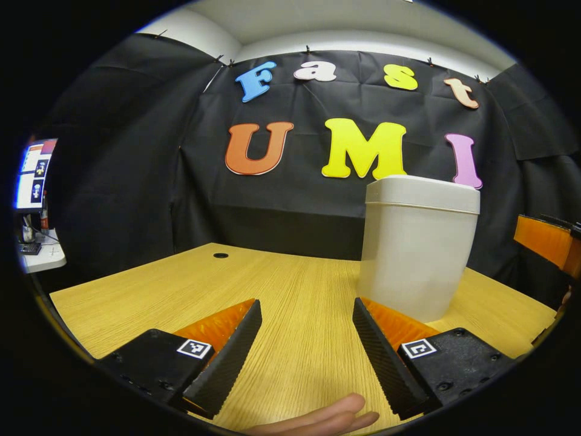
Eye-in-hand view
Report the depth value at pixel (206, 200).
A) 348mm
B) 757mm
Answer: B
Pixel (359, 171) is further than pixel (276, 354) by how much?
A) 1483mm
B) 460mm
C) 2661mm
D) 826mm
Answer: B
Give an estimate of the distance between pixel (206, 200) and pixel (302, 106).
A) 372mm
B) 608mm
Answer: B
